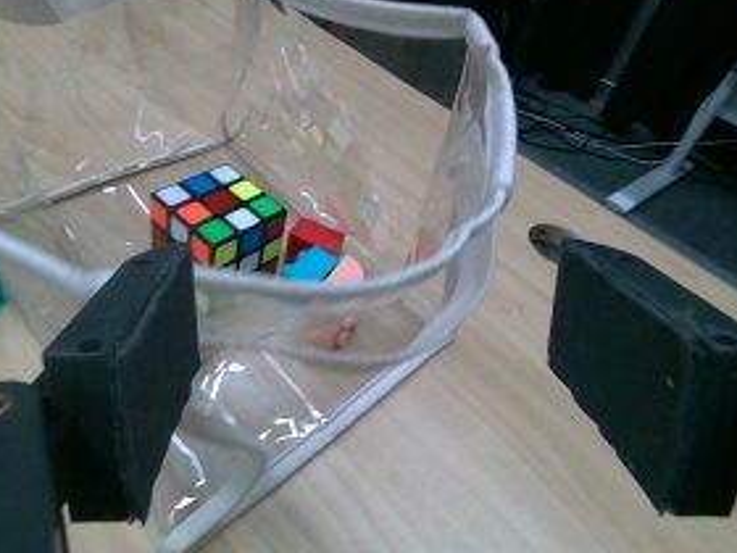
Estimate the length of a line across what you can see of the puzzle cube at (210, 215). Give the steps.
Real size ≈ 7.4 cm
Opposite edges: (150, 209), (281, 222)
Size in pixels = sqrt((281 - 150)^2 + (222 - 209)^2) = 132 px
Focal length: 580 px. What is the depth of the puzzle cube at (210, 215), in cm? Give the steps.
Distance = focal length * real size / size in pixels = 580 * 7.4 / 132 = 32.5 cm
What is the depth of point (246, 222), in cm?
31.7
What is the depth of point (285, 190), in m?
0.434
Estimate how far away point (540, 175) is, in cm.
52.1
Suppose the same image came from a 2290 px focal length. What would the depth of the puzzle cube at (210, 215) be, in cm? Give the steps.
Distance = focal length * real size / size in pixels = 2290 * 7.4 / 132 = 128.4 cm
